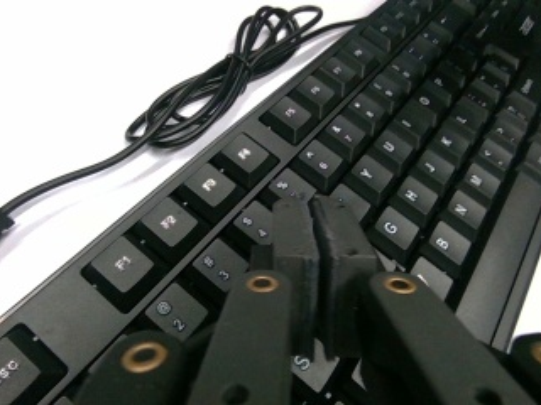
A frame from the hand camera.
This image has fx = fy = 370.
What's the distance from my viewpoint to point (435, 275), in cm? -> 12.7 cm
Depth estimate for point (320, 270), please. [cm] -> 8.1 cm
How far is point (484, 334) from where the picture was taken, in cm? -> 11.8 cm
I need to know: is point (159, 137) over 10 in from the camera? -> No
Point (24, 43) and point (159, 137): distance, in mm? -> 91 mm
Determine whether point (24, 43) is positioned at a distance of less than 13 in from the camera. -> Yes
